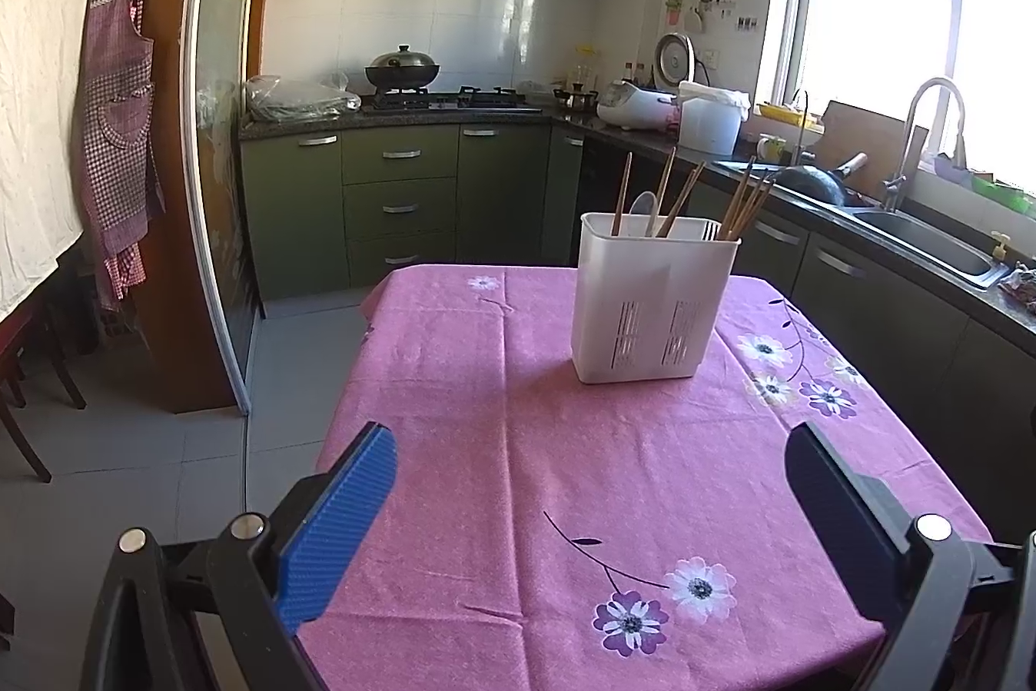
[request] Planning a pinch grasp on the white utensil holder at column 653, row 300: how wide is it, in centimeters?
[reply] 13.9 cm
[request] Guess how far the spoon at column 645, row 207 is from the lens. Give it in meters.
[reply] 0.439 m
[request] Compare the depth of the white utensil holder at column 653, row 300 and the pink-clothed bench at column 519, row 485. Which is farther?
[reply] the white utensil holder
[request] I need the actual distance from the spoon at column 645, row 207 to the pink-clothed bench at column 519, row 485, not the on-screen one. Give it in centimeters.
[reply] 27.1 cm
